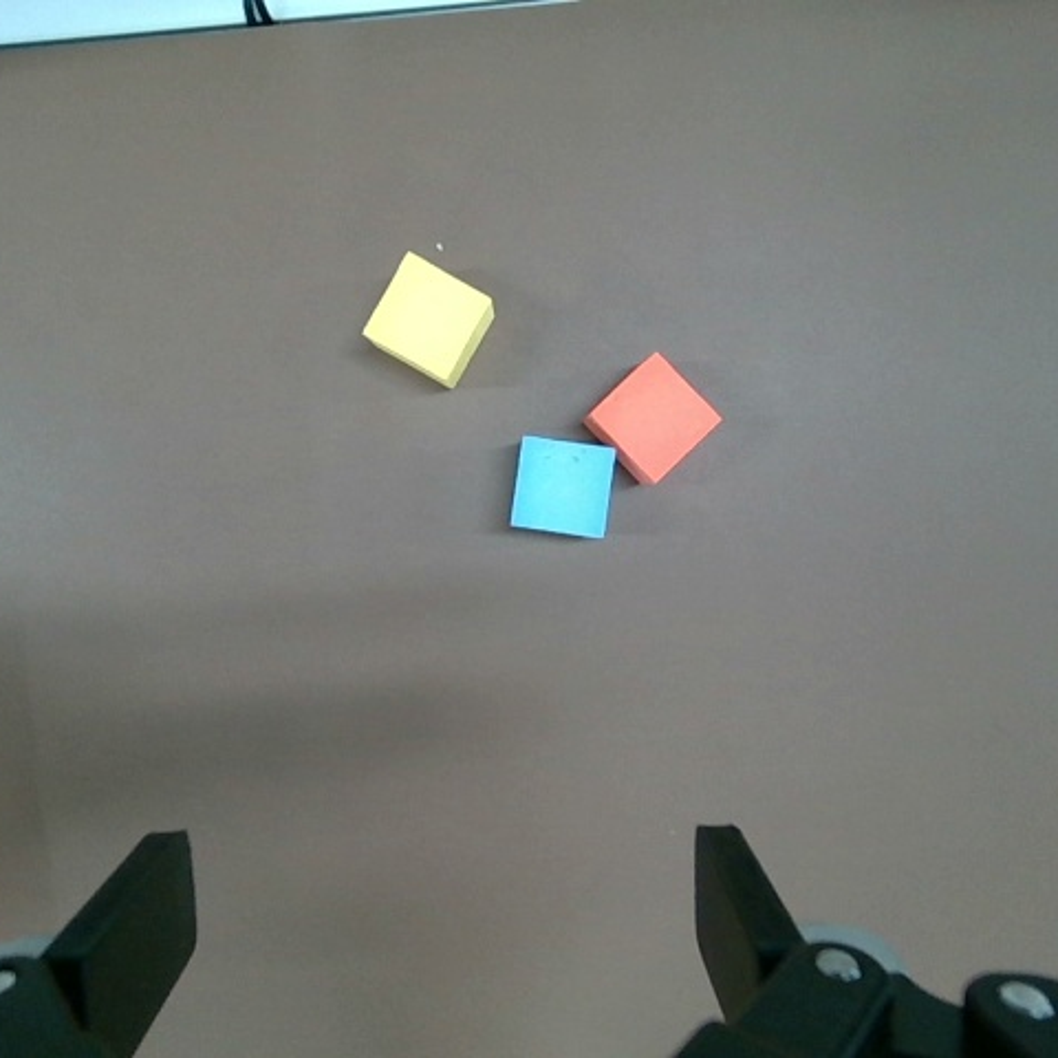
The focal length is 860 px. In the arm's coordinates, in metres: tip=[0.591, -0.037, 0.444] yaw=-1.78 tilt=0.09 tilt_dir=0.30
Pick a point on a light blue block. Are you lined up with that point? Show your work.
Light blue block: pixel (563, 474)
Spot straight below the gripper: (507, 590)
Gap right in the picture ≈ 0.038 m
Gap up in the picture ≈ 0.081 m
Picture right, in the arm's axes = (cos(yaw), sin(yaw)) = (cos(-1.78), sin(-1.78)) = (-0.208, -0.978)
Picture up, in the arm's axes = (-sin(yaw), cos(yaw)) = (0.978, -0.208)
Move = gap right * picture right + gap up * picture up = 0.038 * (-0.208, -0.978) + 0.081 * (0.978, -0.208) = (0.071, -0.054) m
Target = tip + move = (0.591, -0.037) + (0.071, -0.054) = (0.662, -0.091) m
Distance to move = sqrt(0.071^2 + (-0.054)^2) = 0.089 m
Lined up (within 0.02 m)? 0.089 >= 0.02, so no
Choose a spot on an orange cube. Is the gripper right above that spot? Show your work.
Orange cube: pixel (655, 417)
Spot straight below the gripper: (507, 590)
Gap right in the picture ≈ 0.097 m
Gap up in the picture ≈ 0.116 m
Picture right, in the arm's axes = (cos(yaw), sin(yaw)) = (cos(-1.78), sin(-1.78)) = (-0.208, -0.978)
Picture up, in the arm's axes = (-sin(yaw), cos(yaw)) = (0.978, -0.208)
Move = gap right * picture right + gap up * picture up = 0.097 * (-0.208, -0.978) + 0.116 * (0.978, -0.208) = (0.093, -0.119) m
Target = tip + move = (0.591, -0.037) + (0.093, -0.119) = (0.684, -0.156) m
Distance to move = sqrt(0.093^2 + (-0.119)^2) = 0.151 m
Lined up (within 0.02 m)? 0.151 >= 0.02, so no
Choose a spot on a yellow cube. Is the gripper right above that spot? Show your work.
Yellow cube: pixel (430, 320)
Spot straight below the gripper: (507, 590)
Gap right in the picture ≈ -0.044 m
Gap up in the picture ≈ 0.180 m
Picture right, in the arm's axes = (cos(yaw), sin(yaw)) = (cos(-1.78), sin(-1.78)) = (-0.208, -0.978)
Picture up, in the arm's axes = (-sin(yaw), cos(yaw)) = (0.978, -0.208)
Move = gap right * picture right + gap up * picture up = -0.044 * (-0.208, -0.978) + 0.180 * (0.978, -0.208) = (0.185, 0.006) m
Target = tip + move = (0.591, -0.037) + (0.185, 0.006) = (0.776, -0.031) m
Distance to move = sqrt(0.185^2 + 0.006^2) = 0.185 m
Lined up (within 0.02 m)? 0.185 >= 0.02, so no
